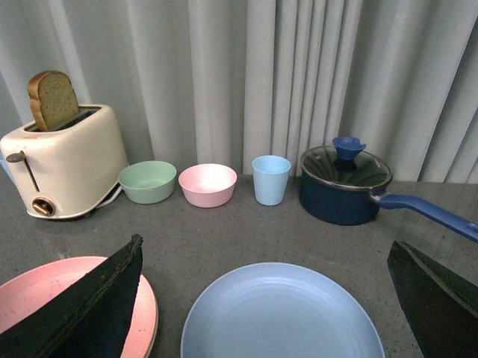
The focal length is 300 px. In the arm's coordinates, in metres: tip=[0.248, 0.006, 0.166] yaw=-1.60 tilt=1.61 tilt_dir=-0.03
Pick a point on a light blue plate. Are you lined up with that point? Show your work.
Light blue plate: pixel (280, 317)
Spot straight below the gripper: below the picture
Offset right in the picture: about 0.036 m
Offset up in the picture: about 0.174 m
Picture right, in the arm's axes = (cos(yaw), sin(yaw)) = (cos(-1.60), sin(-1.60)) = (-0.029, -1.000)
Picture up, in the arm's axes = (-sin(yaw), cos(yaw)) = (1.000, -0.029)
Move = offset right * picture right + offset up * picture up = 0.036 * (-0.029, -1.000) + 0.174 * (1.000, -0.029) = (0.173, -0.041) m
Target = tip + move = (0.248, 0.006) + (0.173, -0.041) = (0.421, -0.035) m
Distance to move = sqrt(0.173^2 + (-0.041)^2) = 0.178 m
Lined up (within 0.02 m)? 0.178 >= 0.02, so no
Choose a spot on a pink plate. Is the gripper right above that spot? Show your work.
Pink plate: pixel (45, 291)
Spot straight below the gripper: below the picture
Offset right in the picture: about -0.274 m
Offset up in the picture: about 0.198 m
Picture right, in the arm's axes = (cos(yaw), sin(yaw)) = (cos(-1.60), sin(-1.60)) = (-0.029, -1.000)
Picture up, in the arm's axes = (-sin(yaw), cos(yaw)) = (1.000, -0.029)
Move = offset right * picture right + offset up * picture up = -0.274 * (-0.029, -1.000) + 0.198 * (1.000, -0.029) = (0.206, 0.268) m
Target = tip + move = (0.248, 0.006) + (0.206, 0.268) = (0.454, 0.274) m
Distance to move = sqrt(0.206^2 + 0.268^2) = 0.338 m
Lined up (within 0.02 m)? 0.338 >= 0.02, so no
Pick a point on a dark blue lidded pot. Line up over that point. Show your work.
Dark blue lidded pot: pixel (346, 183)
Spot straight below the gripper: below the picture
Offset right in the picture: about 0.165 m
Offset up in the picture: about 0.366 m
Picture right, in the arm's axes = (cos(yaw), sin(yaw)) = (cos(-1.60), sin(-1.60)) = (-0.029, -1.000)
Picture up, in the arm's axes = (-sin(yaw), cos(yaw)) = (1.000, -0.029)
Move = offset right * picture right + offset up * picture up = 0.165 * (-0.029, -1.000) + 0.366 * (1.000, -0.029) = (0.361, -0.176) m
Target = tip + move = (0.248, 0.006) + (0.361, -0.176) = (0.609, -0.170) m
Distance to move = sqrt(0.361^2 + (-0.176)^2) = 0.402 m
Lined up before moving (within 0.02 m)? 0.402 >= 0.02, so no
